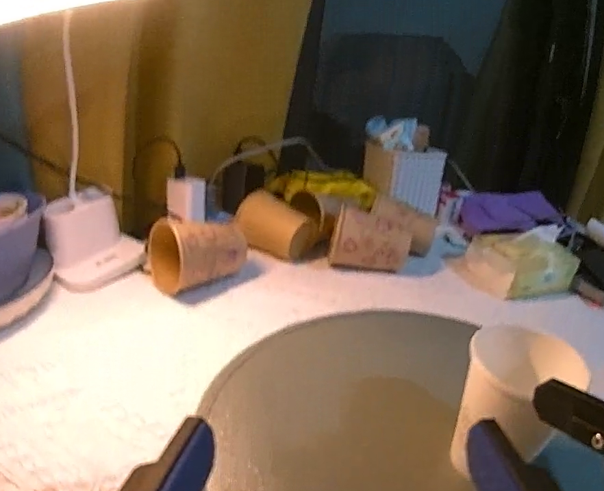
Q: Distance, the spot at pixel (x=8, y=231) to the spot at pixel (x=394, y=277) (centimeters)?
A: approx. 40.5cm
Q: Determine whether the spot at pixel (x=309, y=467) or the spot at pixel (x=394, y=277) is closer to the camera.
A: the spot at pixel (x=309, y=467)
Q: Can you estimate how far the spot at pixel (x=309, y=467) is from the spot at pixel (x=99, y=417) (centimeters)?
A: approx. 14.4cm
Q: Verify: the spot at pixel (x=99, y=417) has smaller depth from the camera than the spot at pixel (x=259, y=61).
A: yes
Q: What's the z-distance of the spot at pixel (x=332, y=285) from the camera (centimeters)?
A: approx. 44.4cm
Q: Can you tell how far the spot at pixel (x=454, y=230) is from the camera (centimeters)?
A: approx. 63.0cm
Q: Work out how far the spot at pixel (x=454, y=230) is from the spot at pixel (x=332, y=285). Answer in centimeters.
A: approx. 28.5cm
